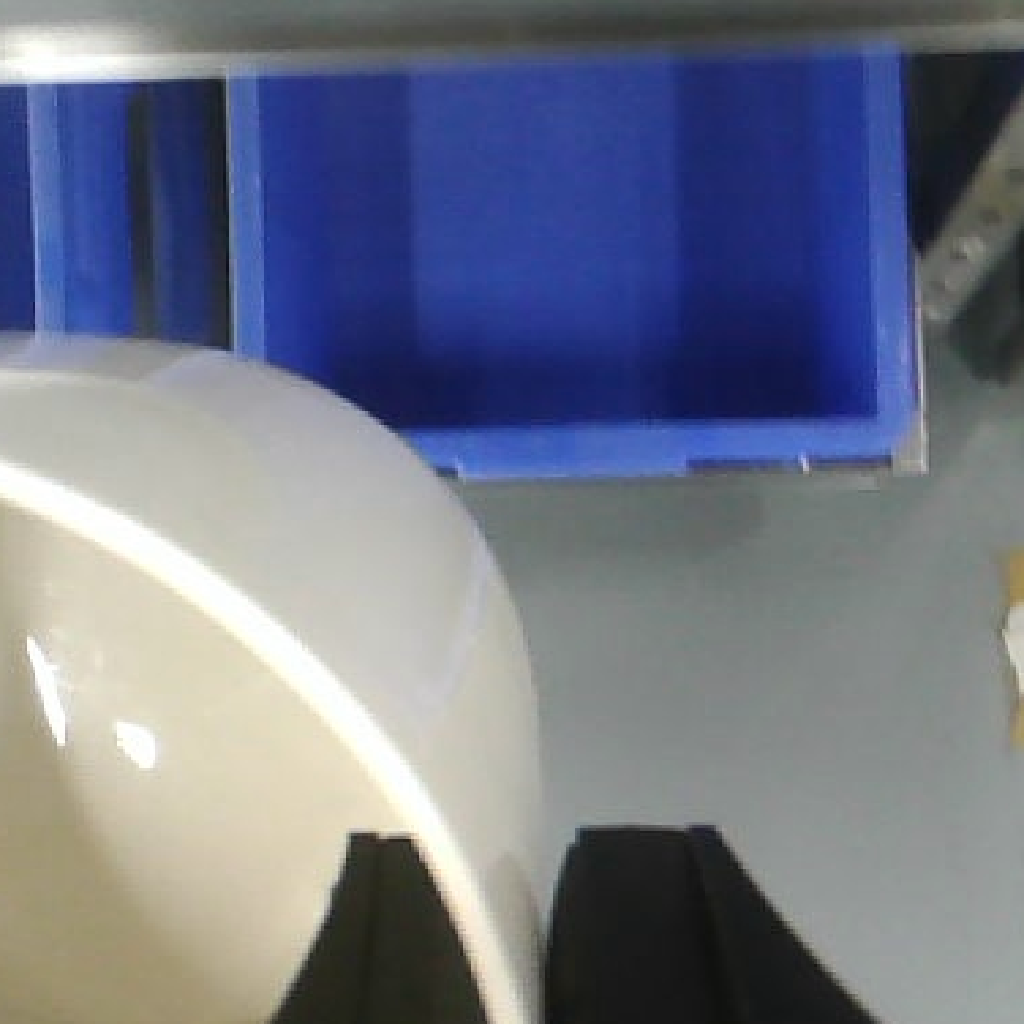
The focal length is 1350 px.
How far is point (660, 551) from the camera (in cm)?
109.9
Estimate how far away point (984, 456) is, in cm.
114.5
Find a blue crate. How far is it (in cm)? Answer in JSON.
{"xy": [630, 265], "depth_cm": 96.9}
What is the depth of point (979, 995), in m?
0.981
